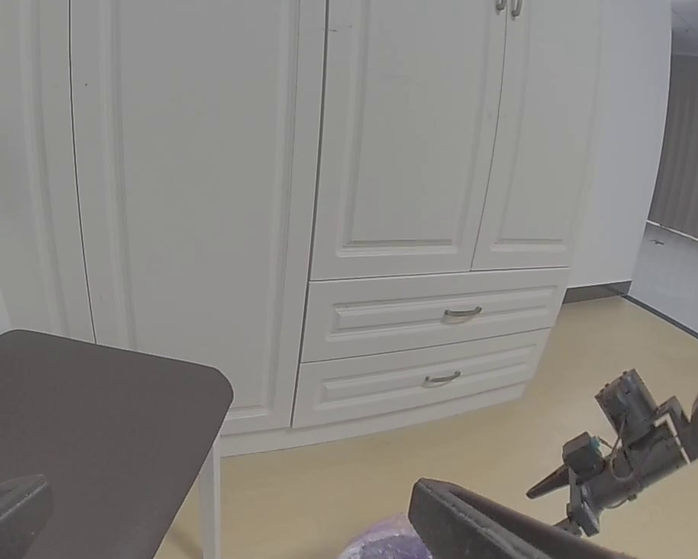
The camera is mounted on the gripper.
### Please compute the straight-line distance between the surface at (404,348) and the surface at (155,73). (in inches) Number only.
29.6

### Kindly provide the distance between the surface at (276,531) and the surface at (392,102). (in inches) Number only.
33.1

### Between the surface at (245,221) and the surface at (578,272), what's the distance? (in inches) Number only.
79.2

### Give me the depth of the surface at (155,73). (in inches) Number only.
19.8

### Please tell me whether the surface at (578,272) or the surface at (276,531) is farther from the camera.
surface at (578,272)

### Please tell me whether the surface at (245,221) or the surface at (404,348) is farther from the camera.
surface at (404,348)

